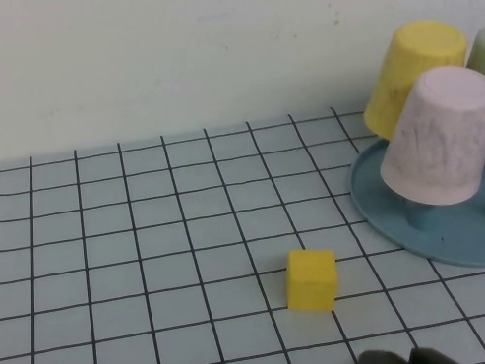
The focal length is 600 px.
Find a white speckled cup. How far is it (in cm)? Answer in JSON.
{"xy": [433, 161], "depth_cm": 47.7}
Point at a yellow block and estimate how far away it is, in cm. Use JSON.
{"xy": [311, 275], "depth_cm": 48.9}
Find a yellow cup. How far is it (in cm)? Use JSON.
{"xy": [424, 44], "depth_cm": 50.9}
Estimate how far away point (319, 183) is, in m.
0.632
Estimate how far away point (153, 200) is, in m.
0.631
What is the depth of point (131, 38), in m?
0.617
